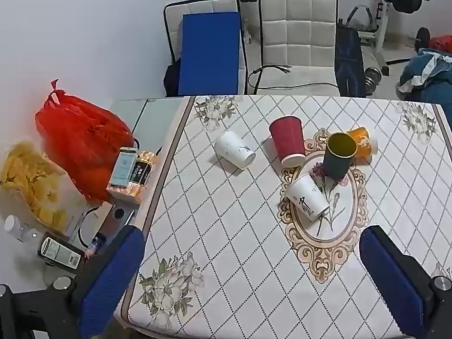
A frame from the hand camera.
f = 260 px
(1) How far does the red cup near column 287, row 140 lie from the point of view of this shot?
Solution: The red cup near column 287, row 140 has a depth from the camera of 62.3 cm.
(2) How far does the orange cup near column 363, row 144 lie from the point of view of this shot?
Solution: The orange cup near column 363, row 144 has a depth from the camera of 59.7 cm.
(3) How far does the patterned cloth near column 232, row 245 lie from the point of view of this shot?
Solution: The patterned cloth near column 232, row 245 has a depth from the camera of 54.5 cm.
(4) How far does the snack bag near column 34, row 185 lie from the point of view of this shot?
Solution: The snack bag near column 34, row 185 has a depth from the camera of 44.6 cm.
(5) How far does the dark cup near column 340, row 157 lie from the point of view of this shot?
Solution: The dark cup near column 340, row 157 has a depth from the camera of 53.6 cm.
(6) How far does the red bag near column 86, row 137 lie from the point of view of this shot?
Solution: The red bag near column 86, row 137 has a depth from the camera of 57.8 cm.
